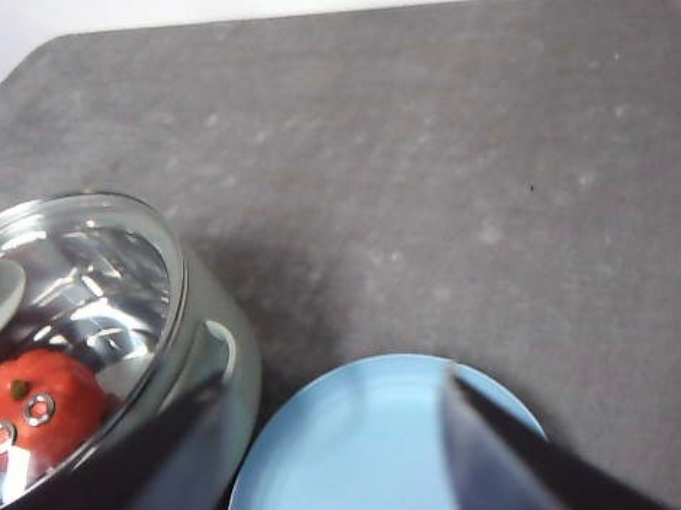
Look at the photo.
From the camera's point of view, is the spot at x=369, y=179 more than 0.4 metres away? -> yes
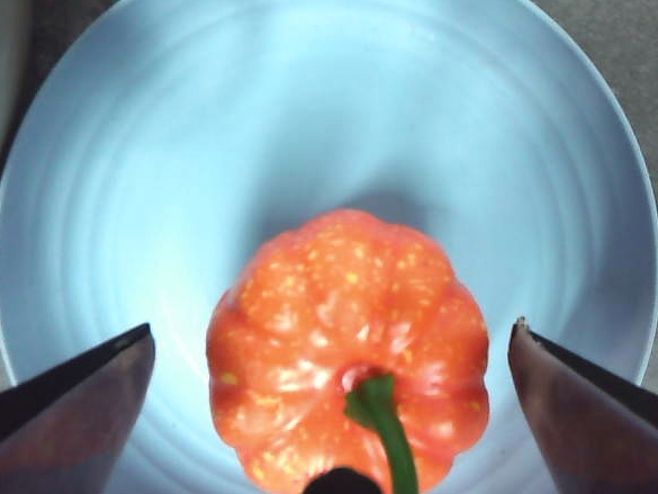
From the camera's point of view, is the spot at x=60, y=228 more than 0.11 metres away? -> yes
